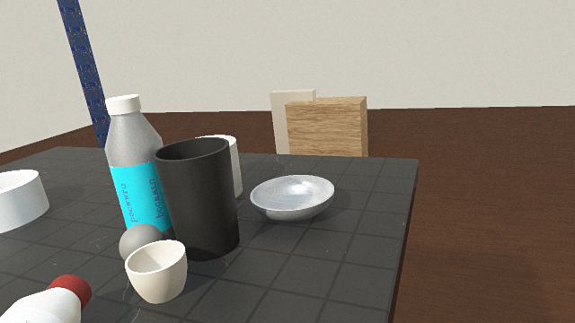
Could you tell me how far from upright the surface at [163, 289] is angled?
12°
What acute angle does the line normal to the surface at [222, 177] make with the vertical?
87°
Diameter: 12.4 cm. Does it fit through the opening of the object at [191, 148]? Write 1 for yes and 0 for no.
0
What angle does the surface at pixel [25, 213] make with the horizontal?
90°
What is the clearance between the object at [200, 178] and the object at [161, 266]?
1.6 cm
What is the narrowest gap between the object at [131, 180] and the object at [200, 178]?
0.9 cm
